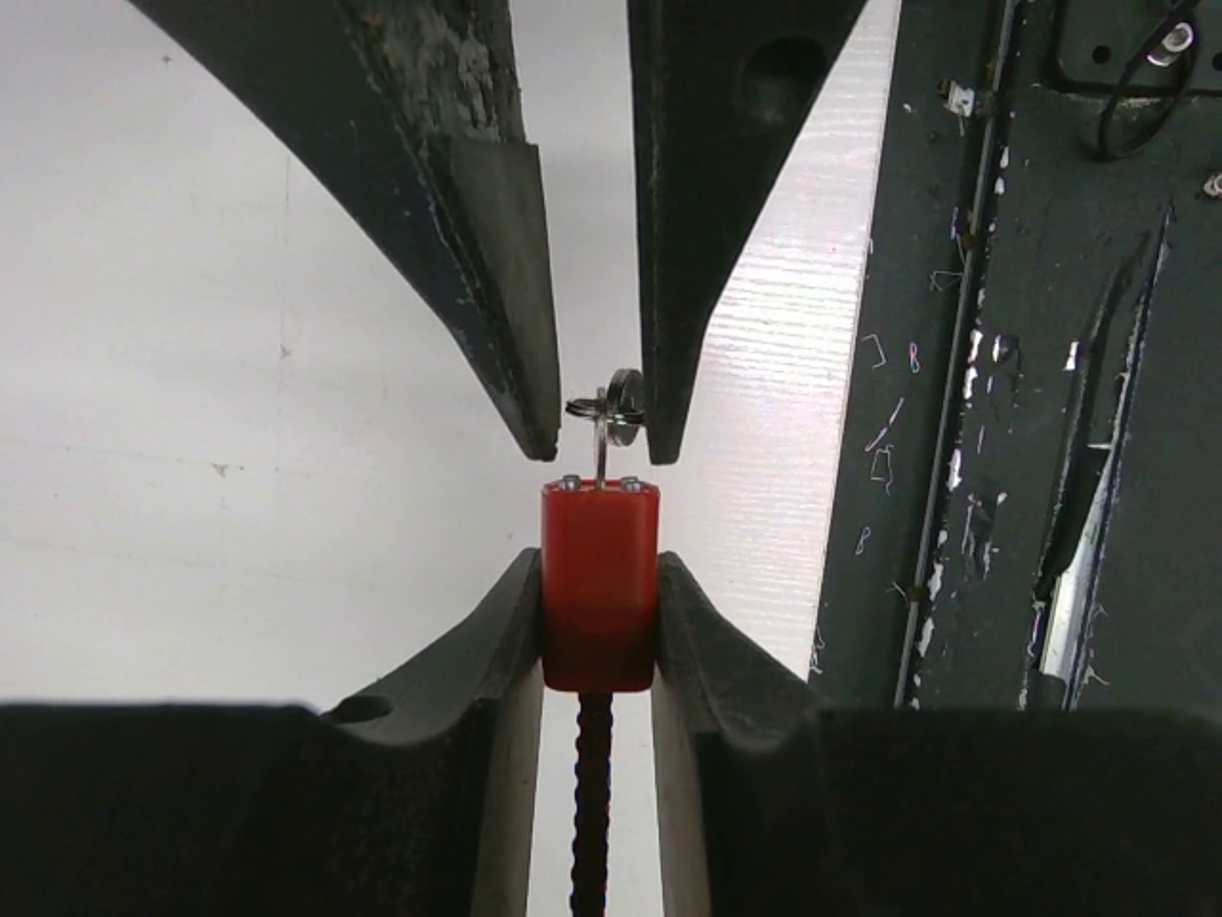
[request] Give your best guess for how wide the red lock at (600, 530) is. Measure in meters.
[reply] The red lock at (600, 530): about 0.017 meters.
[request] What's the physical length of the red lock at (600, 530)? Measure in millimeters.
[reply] close to 31 millimeters
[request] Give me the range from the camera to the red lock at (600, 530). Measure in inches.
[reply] The depth is 4.3 inches.
